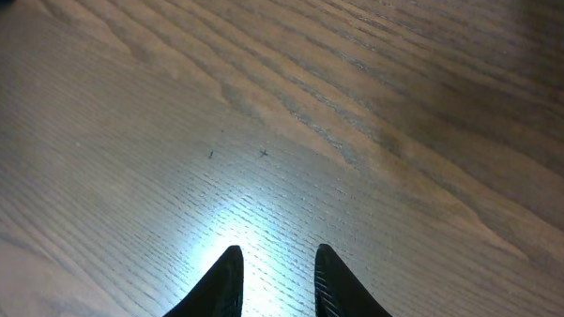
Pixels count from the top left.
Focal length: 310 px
Are the camera and the point at (243, 309) separated by more than 30 cm?
A: No
B: Yes
Answer: A
Are the camera and the point at (359, 9) separated by more than 8 cm?
A: Yes
B: No
Answer: A
Are the camera and the point at (454, 42) separated by more than 40 cm?
A: Yes
B: No
Answer: B
Are the camera and the point at (374, 153) separated by more than 10 cm?
A: Yes
B: No
Answer: A
